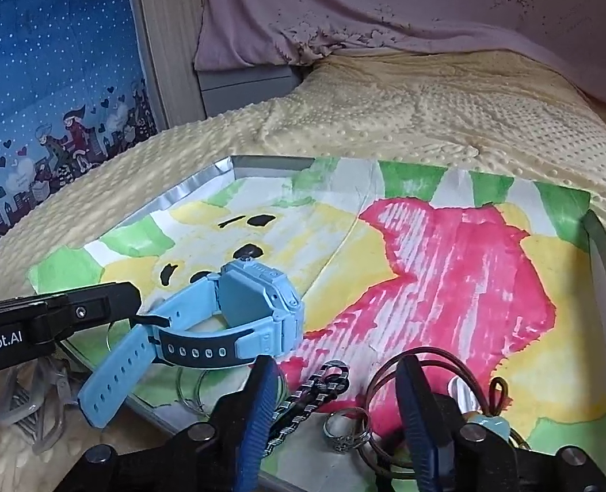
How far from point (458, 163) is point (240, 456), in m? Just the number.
0.364
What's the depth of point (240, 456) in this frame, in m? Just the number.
0.070
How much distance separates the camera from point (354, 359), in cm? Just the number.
16.6
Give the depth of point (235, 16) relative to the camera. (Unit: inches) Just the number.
46.5
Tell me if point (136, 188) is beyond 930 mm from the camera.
No
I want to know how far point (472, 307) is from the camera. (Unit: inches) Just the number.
7.3
